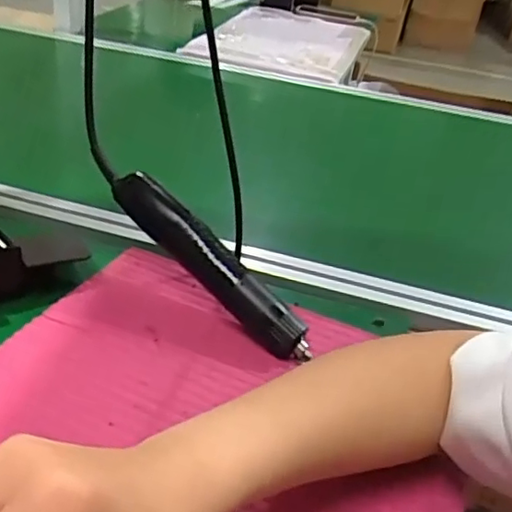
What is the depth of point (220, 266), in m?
0.467
